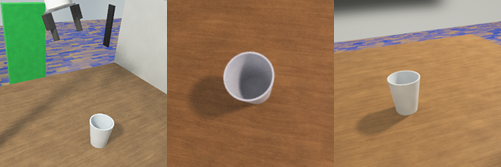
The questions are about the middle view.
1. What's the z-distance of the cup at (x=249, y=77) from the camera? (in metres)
0.509 meters.
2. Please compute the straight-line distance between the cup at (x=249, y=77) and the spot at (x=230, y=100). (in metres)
0.060 meters.
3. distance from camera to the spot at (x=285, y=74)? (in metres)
0.505 meters.
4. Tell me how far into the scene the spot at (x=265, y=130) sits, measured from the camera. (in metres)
0.483 meters.
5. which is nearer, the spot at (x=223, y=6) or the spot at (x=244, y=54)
The spot at (x=244, y=54).
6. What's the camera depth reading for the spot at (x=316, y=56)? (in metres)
0.504 meters.
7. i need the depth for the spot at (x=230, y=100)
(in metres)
0.509 meters.
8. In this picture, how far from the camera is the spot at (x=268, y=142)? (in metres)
0.477 meters.
